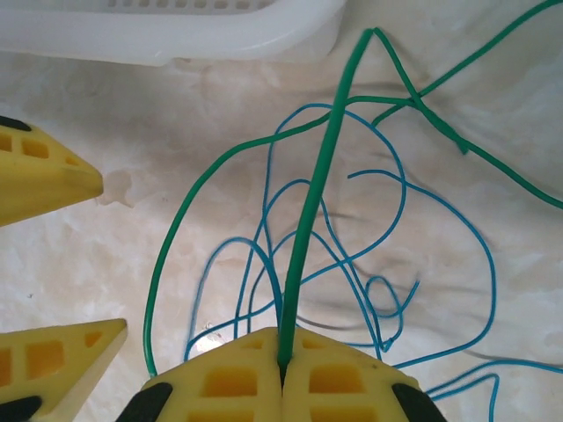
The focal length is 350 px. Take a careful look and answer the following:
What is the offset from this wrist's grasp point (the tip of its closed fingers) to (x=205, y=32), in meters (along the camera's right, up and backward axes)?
(-0.024, 0.092, -0.013)

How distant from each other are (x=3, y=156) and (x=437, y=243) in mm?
200

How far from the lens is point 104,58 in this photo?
4.90 inches

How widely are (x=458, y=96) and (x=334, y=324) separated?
0.458ft

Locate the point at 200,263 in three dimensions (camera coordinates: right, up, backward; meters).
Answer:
(-0.054, -0.032, -0.230)

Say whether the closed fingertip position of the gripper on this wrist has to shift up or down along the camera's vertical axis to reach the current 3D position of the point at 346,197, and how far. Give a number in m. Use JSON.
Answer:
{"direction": "up", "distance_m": 0.045}

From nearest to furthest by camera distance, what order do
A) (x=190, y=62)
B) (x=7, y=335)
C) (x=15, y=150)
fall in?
(x=7, y=335) → (x=15, y=150) → (x=190, y=62)

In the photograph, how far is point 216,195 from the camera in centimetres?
22.6

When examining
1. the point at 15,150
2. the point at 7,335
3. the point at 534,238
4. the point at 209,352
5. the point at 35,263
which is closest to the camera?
the point at 209,352

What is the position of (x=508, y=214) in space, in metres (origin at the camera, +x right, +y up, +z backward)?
(0.111, 0.000, -0.168)

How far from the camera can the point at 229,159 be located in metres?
0.223

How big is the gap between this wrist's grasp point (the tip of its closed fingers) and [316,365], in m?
0.024

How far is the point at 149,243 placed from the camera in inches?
9.64

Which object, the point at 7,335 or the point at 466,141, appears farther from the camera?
the point at 466,141

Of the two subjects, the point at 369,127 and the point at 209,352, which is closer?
the point at 209,352

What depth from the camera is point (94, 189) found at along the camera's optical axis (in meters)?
0.164

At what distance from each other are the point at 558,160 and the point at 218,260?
191 millimetres

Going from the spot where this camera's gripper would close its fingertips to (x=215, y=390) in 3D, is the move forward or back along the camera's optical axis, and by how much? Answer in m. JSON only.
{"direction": "back", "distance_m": 0.023}

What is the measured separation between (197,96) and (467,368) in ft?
0.741

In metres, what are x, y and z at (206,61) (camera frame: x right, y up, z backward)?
(-0.050, 0.102, -0.229)

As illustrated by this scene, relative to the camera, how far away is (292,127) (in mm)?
208

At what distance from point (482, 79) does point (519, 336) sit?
128 mm

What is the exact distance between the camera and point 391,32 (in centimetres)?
18.8

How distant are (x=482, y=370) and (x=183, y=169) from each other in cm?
21.0

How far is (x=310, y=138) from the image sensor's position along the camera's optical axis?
0.669 ft

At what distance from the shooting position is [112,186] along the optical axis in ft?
0.846
